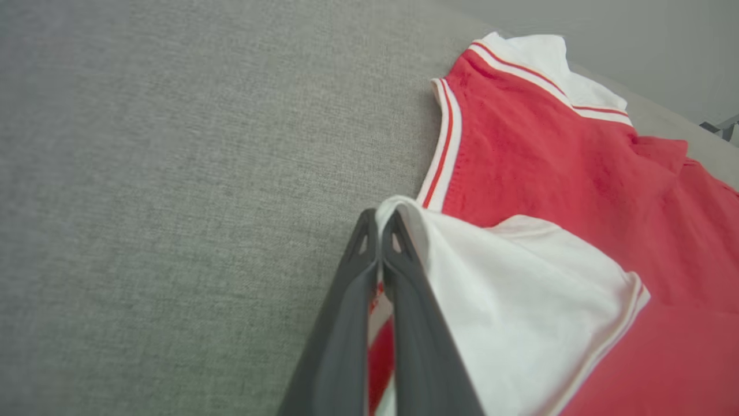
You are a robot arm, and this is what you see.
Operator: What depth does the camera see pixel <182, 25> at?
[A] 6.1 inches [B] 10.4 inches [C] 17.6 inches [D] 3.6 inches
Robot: [A]
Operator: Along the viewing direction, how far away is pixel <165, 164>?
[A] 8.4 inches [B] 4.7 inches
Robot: [B]
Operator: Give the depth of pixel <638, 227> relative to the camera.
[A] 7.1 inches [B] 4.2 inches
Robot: [A]
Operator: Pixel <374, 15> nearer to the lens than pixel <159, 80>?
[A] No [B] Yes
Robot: [A]
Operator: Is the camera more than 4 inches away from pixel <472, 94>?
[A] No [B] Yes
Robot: [B]
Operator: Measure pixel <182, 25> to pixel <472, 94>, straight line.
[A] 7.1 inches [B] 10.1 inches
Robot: [A]
